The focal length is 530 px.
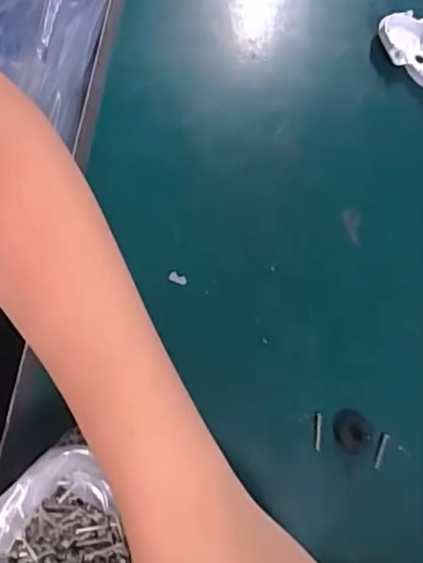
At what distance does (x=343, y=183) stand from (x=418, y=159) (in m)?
0.058

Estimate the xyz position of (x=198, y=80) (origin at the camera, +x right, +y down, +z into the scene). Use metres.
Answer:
(-0.009, -0.147, 0.365)

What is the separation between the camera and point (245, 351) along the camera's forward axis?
342mm

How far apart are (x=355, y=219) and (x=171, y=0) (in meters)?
0.213

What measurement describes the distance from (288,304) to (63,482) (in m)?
0.163

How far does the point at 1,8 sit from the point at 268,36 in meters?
0.221

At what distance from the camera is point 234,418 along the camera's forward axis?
0.334 m

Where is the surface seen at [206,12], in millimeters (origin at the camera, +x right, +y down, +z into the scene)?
(-3, -207, 376)

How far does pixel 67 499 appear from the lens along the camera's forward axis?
10.93 inches

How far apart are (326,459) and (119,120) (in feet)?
0.788

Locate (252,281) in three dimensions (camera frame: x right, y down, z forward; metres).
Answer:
(0.023, -0.005, 0.349)

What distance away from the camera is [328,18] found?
38.5cm

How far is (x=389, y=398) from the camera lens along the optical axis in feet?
1.162

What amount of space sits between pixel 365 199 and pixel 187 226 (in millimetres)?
122

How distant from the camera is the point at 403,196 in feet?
1.231

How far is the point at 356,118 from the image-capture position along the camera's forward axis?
0.380 metres

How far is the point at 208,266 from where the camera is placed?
345 mm

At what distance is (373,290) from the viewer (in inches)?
14.29
